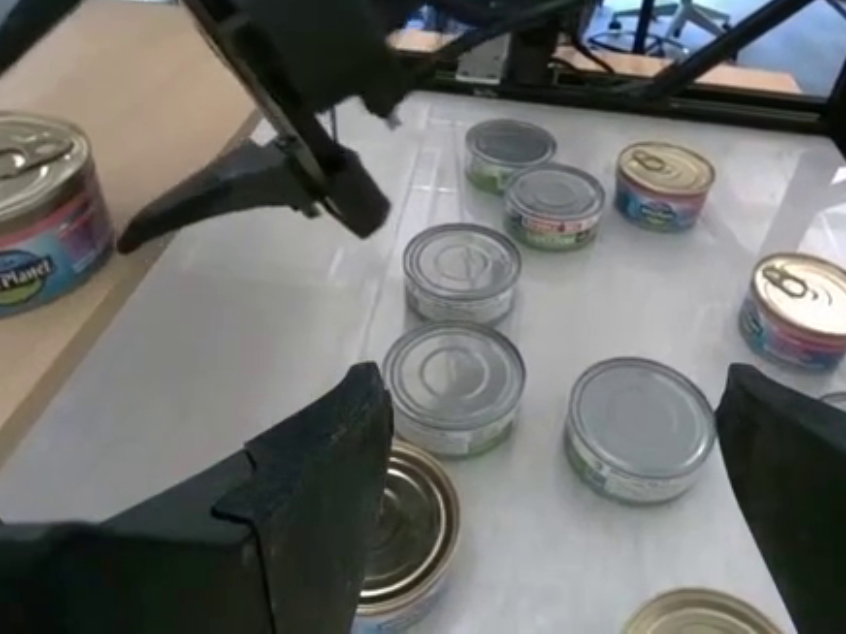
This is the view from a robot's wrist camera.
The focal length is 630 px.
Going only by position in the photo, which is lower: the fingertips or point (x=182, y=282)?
the fingertips
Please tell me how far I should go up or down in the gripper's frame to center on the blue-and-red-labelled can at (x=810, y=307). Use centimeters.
down by 10.1 centimetres
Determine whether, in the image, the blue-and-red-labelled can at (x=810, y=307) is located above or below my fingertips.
above
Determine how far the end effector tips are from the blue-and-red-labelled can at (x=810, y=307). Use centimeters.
37.7 centimetres
